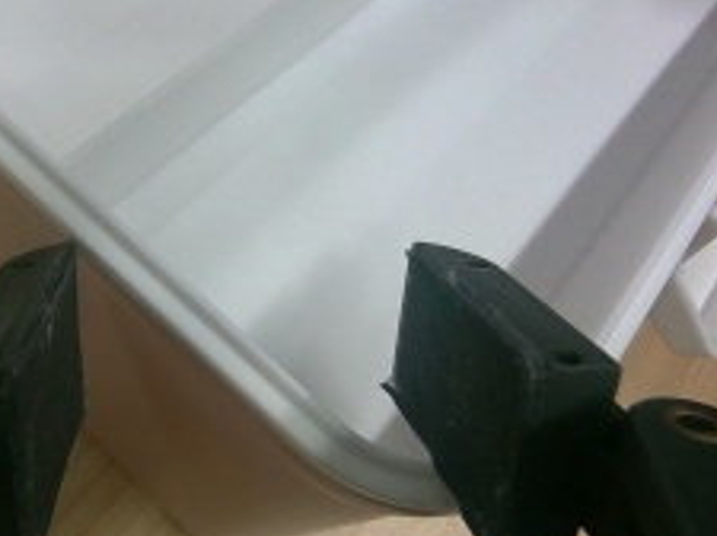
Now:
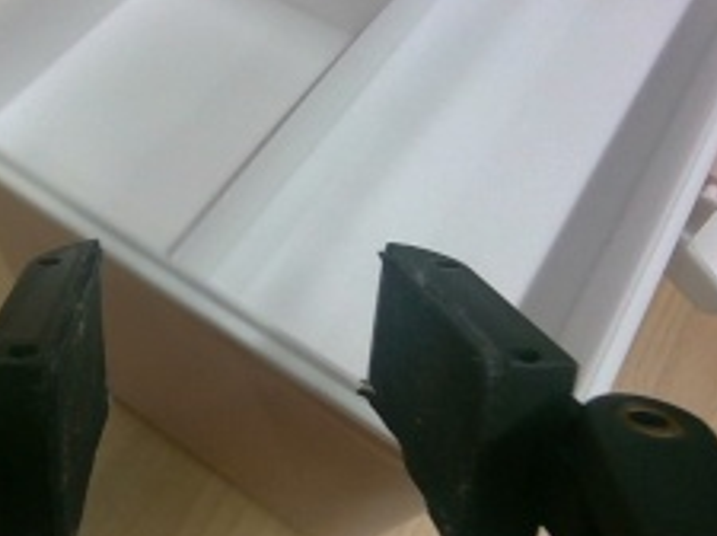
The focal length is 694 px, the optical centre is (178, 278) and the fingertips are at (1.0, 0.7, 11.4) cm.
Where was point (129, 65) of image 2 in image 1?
out of view
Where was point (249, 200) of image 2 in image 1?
[182, 126]
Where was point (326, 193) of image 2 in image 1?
[277, 138]
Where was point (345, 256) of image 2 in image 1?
[288, 216]
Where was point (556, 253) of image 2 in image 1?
[531, 252]
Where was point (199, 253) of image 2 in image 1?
[105, 176]
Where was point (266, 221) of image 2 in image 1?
[198, 157]
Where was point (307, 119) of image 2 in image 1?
[270, 48]
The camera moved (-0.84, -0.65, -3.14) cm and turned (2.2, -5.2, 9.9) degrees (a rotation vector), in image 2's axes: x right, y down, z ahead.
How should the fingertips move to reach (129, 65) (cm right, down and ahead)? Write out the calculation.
Match in image 1: out of view, so can't triangulate
Depth: about 19.5 cm
Right of the camera = (x - centre x) * depth / focal length = (129 - 178) * 19.5 / 694 = -1.4 cm
Down from the camera = (y - centre y) * depth / focal length = (65 - 278) * 19.5 / 694 = -6.0 cm
Offset = (right, down, depth) - fingertips = (-1.4, -6.0, 19.5) - (1.0, 0.7, 11.4) = (-2.4, -6.7, 8.1) cm
Between the fingers? no
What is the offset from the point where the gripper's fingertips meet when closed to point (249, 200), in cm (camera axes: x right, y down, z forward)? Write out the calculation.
Match in image 1: (182, 126)
Lens distortion: small
Without the rotation = (182, 126) rotated by (-2.2, 5.2, -9.9) degrees = (221, 149)
Shift in y = 149 - 200 = -51 px
Pixels from centre = 149 - 278 = -129 px
Depth = (focal length * move down - pixels from centre * move ahead) / shift = (694 * (-0.65) - (-129) * (-3.14)) / (-51) = (-451.1 - 405.06) / (-51) = -856.16 / (-51) = 16.8 cm
Right of the camera = (x - centre x) * depth / focal length = (249 - 178) * 16.8 / 694 = 1.7 cm
Down from the camera = (y - centre y) * depth / focal length = (200 - 278) * 16.8 / 694 = -1.9 cm
Offset = (right, down, depth) - fingertips = (1.7, -1.9, 16.8) - (1.0, 0.7, 11.4) = (0.7, -2.6, 5.4) cm
Between the fingers? no
